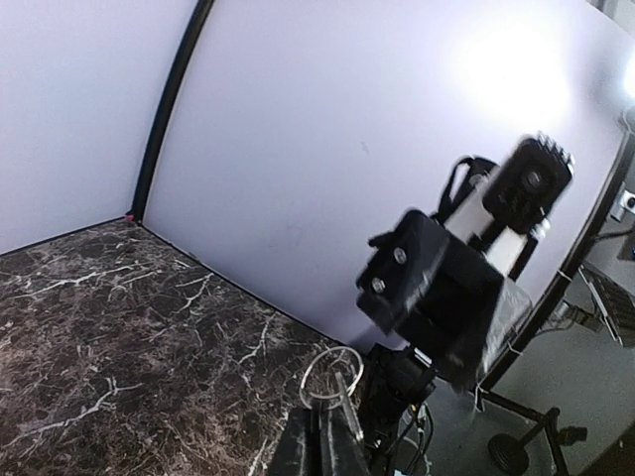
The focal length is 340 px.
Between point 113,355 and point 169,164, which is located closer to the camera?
point 113,355

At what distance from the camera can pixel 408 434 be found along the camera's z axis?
523mm

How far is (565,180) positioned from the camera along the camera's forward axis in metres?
0.140

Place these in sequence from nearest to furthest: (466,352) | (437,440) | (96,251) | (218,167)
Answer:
1. (466,352)
2. (437,440)
3. (96,251)
4. (218,167)

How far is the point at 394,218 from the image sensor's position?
0.685 m

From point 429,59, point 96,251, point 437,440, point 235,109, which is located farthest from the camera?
point 235,109

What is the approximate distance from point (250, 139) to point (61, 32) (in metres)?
0.474

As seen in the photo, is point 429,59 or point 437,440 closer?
point 437,440

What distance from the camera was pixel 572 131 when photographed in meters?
0.522

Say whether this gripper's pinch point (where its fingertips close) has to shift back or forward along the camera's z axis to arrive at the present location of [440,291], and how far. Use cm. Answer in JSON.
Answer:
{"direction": "forward", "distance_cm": 9.9}

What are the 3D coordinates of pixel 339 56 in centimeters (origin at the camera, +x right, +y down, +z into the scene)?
(6.3, -38.2, 63.8)

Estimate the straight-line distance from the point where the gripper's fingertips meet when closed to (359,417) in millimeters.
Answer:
512

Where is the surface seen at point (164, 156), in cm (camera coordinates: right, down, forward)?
(-38.5, -22.2, 83.1)

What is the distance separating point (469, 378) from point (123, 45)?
787 millimetres

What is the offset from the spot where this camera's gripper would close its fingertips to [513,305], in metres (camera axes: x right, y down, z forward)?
(0.102, -0.020, 0.058)

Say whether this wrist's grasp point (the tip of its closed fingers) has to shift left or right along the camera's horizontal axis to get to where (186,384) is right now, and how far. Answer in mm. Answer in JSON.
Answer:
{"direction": "left", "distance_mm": 188}

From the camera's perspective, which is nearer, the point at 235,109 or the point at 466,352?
the point at 466,352

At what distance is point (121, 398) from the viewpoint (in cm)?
38.3

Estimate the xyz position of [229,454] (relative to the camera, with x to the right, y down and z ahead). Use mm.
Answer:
(-106, 285, 382)

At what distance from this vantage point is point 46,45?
39.9 cm

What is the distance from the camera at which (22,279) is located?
457 mm

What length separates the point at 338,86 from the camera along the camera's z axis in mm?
656

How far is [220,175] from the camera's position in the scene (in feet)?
2.591

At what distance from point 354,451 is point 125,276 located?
0.662 m

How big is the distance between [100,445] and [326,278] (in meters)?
0.568

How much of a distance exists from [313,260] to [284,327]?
0.167m

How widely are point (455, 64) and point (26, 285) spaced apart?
903 millimetres
